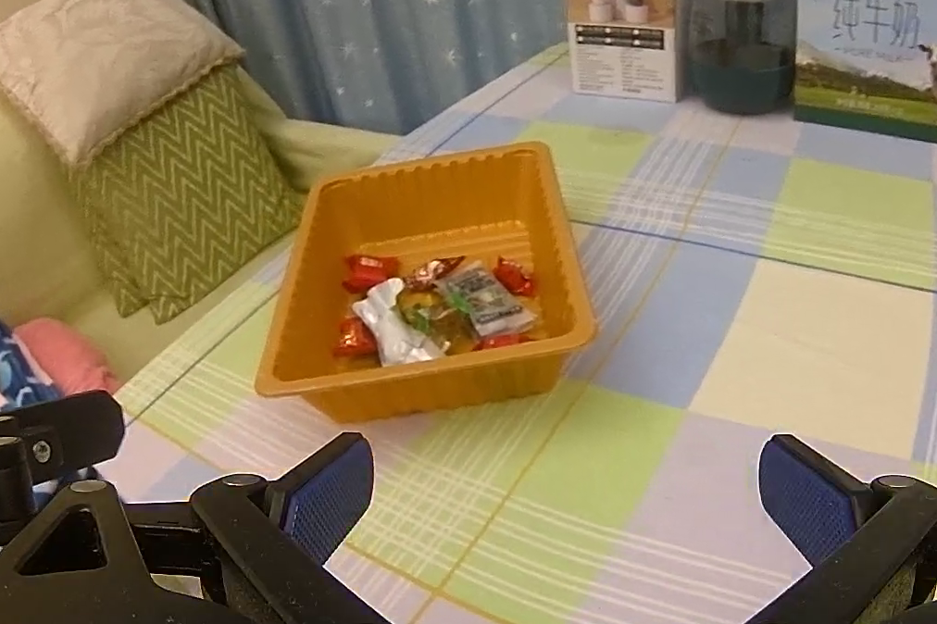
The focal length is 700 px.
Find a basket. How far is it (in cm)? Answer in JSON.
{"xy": [488, 203], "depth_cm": 61.8}
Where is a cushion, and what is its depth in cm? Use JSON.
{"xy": [93, 56], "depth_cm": 97.1}
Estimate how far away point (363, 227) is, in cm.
61.5
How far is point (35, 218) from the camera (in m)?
1.000
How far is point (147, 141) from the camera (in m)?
1.060
